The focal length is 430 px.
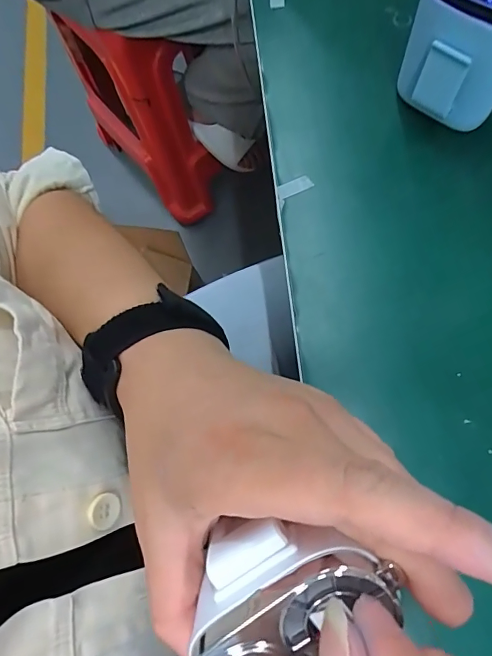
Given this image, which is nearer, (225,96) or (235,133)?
(225,96)

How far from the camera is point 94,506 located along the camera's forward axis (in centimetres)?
18.9

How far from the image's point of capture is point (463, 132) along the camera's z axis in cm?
28.7

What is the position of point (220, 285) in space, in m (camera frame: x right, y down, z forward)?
(-0.028, -0.053, 0.540)

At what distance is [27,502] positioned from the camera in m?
0.176

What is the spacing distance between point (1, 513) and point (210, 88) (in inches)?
32.60

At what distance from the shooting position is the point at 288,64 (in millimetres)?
311

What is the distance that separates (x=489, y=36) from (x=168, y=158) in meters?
0.878

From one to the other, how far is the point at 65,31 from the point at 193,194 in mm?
389

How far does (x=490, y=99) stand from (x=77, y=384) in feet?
0.971

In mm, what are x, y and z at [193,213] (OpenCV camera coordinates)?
(-128, -295, 1131)

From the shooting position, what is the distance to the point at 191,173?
1036 millimetres

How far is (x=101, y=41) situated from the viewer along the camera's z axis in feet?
2.500

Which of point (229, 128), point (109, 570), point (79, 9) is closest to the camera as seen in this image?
point (109, 570)

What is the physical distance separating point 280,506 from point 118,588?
0.115m

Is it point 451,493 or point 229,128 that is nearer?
point 451,493

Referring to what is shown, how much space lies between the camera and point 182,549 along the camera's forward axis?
0.147 meters

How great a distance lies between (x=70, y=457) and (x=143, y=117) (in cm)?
88.5

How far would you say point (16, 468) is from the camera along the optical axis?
177 mm

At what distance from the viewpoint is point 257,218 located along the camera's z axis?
1.091 meters

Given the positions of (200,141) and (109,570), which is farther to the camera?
(200,141)

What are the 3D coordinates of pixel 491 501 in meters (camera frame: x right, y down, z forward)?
(0.140, 0.099, 0.227)

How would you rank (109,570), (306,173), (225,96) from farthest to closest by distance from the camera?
(225,96), (306,173), (109,570)
